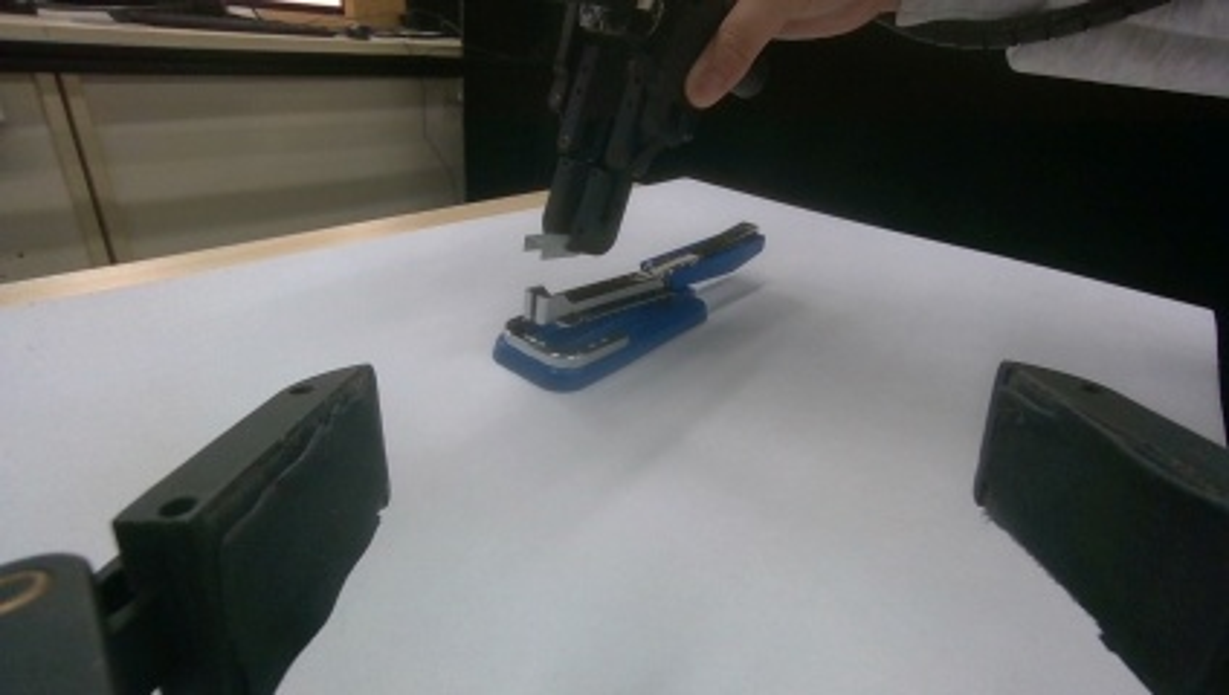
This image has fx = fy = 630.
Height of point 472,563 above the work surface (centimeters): 0.0
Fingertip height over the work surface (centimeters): 10.3
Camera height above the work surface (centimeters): 16.2
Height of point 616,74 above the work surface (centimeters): 13.7
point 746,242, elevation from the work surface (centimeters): 3.4
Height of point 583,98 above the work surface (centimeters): 12.5
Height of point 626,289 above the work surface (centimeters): 2.8
